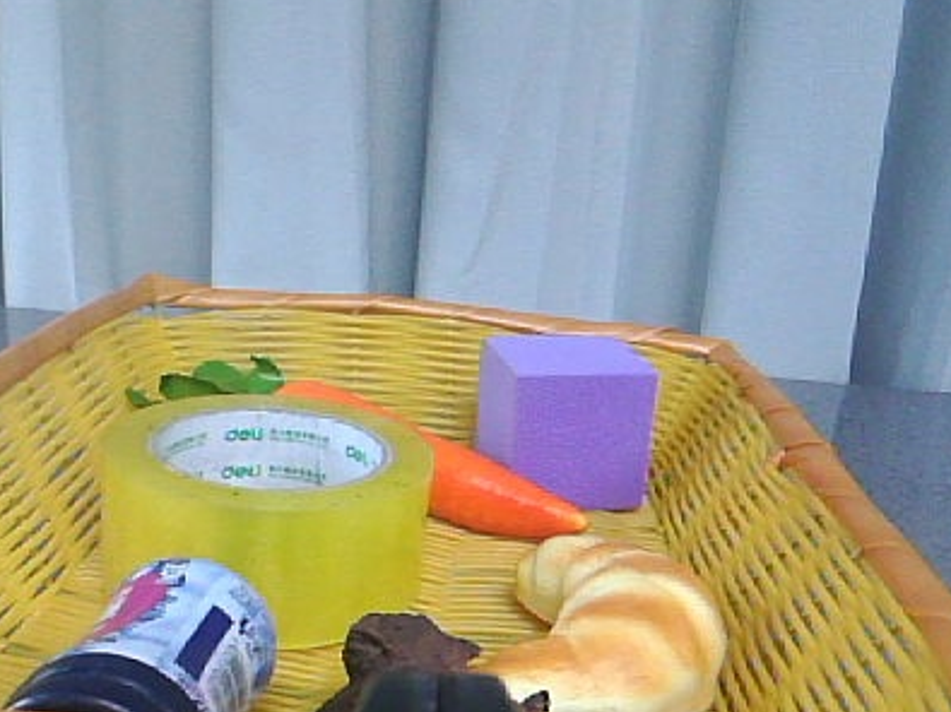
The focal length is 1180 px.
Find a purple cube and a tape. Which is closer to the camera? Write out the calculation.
Purple cube: pixel (562, 417), depth ≈ 47.4 cm
Tape: pixel (268, 518), depth ≈ 35.2 cm
Compare the depths: 35.2 < 47.4
Closer: tape
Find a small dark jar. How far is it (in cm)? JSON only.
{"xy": [164, 645], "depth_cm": 26.9}
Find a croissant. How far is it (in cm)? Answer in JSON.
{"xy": [622, 638], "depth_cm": 32.1}
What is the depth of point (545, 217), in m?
0.710
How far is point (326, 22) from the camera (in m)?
0.660
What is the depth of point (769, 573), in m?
0.381
